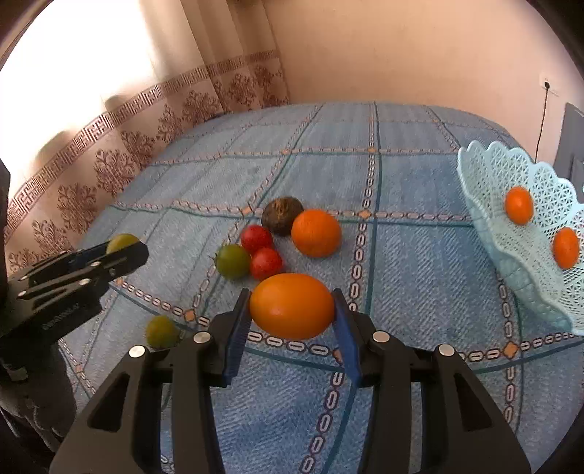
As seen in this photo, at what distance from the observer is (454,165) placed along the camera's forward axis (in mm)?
213

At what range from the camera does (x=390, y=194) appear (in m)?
0.211

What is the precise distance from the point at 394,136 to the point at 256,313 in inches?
12.44

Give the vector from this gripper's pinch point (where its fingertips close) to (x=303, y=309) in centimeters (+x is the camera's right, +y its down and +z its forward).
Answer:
(0.5, -0.5, -3.1)

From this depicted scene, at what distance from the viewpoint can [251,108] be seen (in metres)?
0.771

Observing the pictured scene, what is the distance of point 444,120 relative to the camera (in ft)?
0.980

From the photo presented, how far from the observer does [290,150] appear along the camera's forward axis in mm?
316

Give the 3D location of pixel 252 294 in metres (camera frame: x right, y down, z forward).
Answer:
(-0.019, 0.028, 0.112)

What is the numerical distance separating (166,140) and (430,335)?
0.673 meters

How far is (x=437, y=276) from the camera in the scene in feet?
0.462

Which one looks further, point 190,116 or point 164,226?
point 190,116

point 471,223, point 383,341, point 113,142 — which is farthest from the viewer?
point 113,142

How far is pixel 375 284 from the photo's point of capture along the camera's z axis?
153 millimetres

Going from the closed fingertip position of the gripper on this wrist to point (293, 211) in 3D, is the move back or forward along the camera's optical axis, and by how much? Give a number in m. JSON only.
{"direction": "forward", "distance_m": 0.070}

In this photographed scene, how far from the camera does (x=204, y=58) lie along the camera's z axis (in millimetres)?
503

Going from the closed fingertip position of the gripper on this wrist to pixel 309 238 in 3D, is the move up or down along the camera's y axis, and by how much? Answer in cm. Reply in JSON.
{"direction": "up", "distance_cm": 3.7}

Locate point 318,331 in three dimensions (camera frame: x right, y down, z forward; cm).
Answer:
(1.4, 4.4, 10.0)

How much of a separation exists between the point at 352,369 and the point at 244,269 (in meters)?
0.126

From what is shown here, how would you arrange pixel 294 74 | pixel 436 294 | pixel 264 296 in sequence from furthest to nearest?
pixel 294 74
pixel 436 294
pixel 264 296

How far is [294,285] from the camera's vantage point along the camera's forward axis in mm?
104

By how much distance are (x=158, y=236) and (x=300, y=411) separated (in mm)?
241

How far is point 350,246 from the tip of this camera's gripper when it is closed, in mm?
78

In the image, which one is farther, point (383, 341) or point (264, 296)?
point (264, 296)

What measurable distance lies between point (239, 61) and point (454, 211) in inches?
33.39

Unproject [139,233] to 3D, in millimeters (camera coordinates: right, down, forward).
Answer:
(-204, -7, 258)

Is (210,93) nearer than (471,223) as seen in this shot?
No

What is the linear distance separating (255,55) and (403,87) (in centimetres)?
73.8
